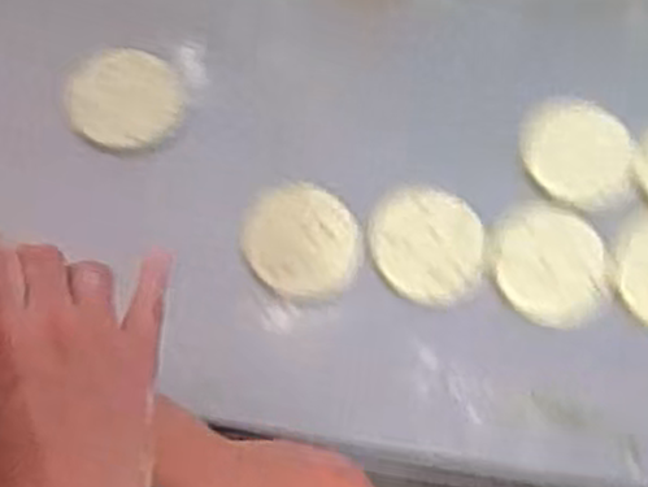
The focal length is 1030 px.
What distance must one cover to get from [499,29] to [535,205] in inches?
6.93

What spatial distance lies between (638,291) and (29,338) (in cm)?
57.8

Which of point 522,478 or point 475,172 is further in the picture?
point 475,172

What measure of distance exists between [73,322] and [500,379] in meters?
0.464

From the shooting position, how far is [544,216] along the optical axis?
2.903 ft

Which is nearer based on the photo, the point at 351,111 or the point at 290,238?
the point at 290,238

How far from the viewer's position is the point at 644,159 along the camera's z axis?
88.7 centimetres

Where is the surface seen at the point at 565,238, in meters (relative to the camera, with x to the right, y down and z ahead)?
(0.202, -0.004, 0.880)

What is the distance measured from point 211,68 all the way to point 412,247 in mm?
244

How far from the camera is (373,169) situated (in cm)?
89.9

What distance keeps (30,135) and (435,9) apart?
0.386m

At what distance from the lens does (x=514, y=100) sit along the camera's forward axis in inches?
36.57

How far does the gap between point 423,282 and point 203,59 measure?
0.282 metres

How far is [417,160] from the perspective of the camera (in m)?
0.904

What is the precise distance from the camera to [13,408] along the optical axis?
0.426m

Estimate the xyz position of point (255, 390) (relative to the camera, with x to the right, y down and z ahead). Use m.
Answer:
(-0.055, 0.117, 0.814)

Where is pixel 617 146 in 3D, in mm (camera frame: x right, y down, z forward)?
(248, -82, 899)

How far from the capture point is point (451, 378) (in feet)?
2.728

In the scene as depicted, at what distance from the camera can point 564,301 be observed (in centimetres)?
86.0

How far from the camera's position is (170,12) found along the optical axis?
93.0cm

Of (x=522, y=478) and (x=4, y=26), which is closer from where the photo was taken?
(x=522, y=478)
